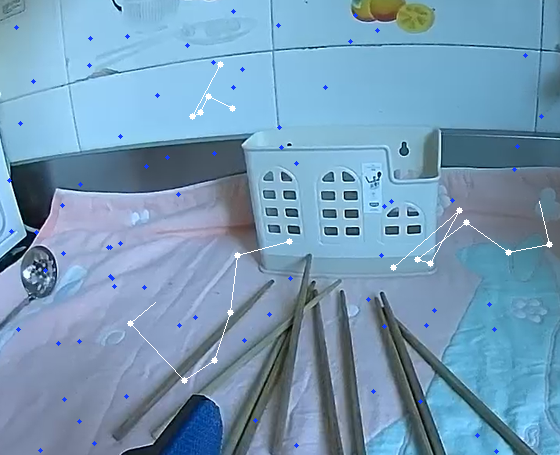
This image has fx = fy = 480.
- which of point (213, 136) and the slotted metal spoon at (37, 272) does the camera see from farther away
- point (213, 136)
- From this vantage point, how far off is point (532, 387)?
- 12 inches
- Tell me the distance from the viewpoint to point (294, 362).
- 15 inches
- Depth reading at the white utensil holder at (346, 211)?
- 19 inches
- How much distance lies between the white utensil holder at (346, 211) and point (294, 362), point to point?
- 6 inches
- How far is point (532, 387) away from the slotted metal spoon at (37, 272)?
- 22 inches
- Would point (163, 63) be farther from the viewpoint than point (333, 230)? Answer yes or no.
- yes
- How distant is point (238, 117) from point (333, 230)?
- 9 inches
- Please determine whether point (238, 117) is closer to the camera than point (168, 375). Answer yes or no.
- no
